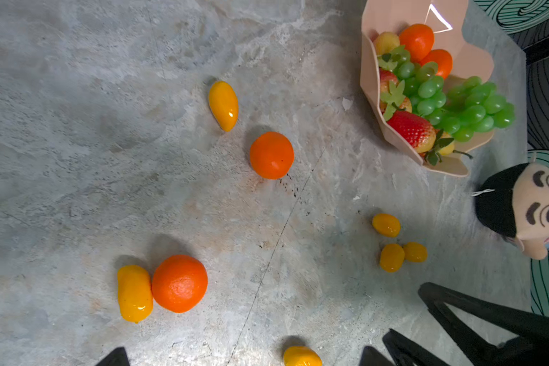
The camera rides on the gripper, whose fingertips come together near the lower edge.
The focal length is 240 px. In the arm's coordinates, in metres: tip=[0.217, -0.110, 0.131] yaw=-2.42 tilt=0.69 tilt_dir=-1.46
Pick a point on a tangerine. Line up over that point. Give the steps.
Tangerine: pixel (179, 280)
Spot straight below the gripper: (190, 300)
Offset right in the image ≈ -0.009 m
Offset up in the image ≈ 0.014 m
Image right, in the arm's axes = (cos(yaw), sin(yaw)) = (cos(-2.42), sin(-2.42)) = (-0.751, -0.661)
Image up, in the arm's axes = (-sin(yaw), cos(yaw)) = (0.661, -0.751)
Move = offset right × image right + offset up × image up = -0.009 × (-0.751, -0.661) + 0.014 × (0.661, -0.751) = (0.016, -0.005) m
Goal = tip + move = (0.217, -0.110) + (0.016, -0.005) = (0.233, -0.115) m
Distance to move = √(0.016² + (-0.005)²) = 0.017 m
Lined up before moving (within 0.02 m)? 0.017 < 0.02, so yes
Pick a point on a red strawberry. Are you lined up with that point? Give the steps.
Red strawberry: pixel (413, 128)
Spot straight below the gripper: (190, 300)
Offset right in the image ≈ 0.237 m
Offset up in the image ≈ 0.156 m
Image right, in the arm's axes = (cos(yaw), sin(yaw)) = (cos(-2.42), sin(-2.42)) = (-0.751, -0.661)
Image up, in the arm's axes = (-sin(yaw), cos(yaw)) = (0.661, -0.751)
Move = offset right × image right + offset up × image up = 0.237 × (-0.751, -0.661) + 0.156 × (0.661, -0.751) = (-0.075, -0.274) m
Goal = tip + move = (0.217, -0.110) + (-0.075, -0.274) = (0.142, -0.384) m
Distance to move = √((-0.075)² + (-0.274)²) = 0.284 m
Lined up (within 0.02 m)? 0.284 ≥ 0.02, so no
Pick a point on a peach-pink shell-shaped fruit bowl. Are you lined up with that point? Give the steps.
Peach-pink shell-shaped fruit bowl: pixel (387, 14)
Spot straight below the gripper: (190, 300)
Offset right in the image ≈ 0.250 m
Offset up in the image ≈ 0.311 m
Image right, in the arm's axes = (cos(yaw), sin(yaw)) = (cos(-2.42), sin(-2.42)) = (-0.751, -0.661)
Image up, in the arm's axes = (-sin(yaw), cos(yaw)) = (0.661, -0.751)
Move = offset right × image right + offset up × image up = 0.250 × (-0.751, -0.661) + 0.311 × (0.661, -0.751) = (0.018, -0.399) m
Goal = tip + move = (0.217, -0.110) + (0.018, -0.399) = (0.235, -0.509) m
Distance to move = √(0.018² + (-0.399)²) = 0.399 m
Lined up (within 0.02 m)? 0.399 ≥ 0.02, so no
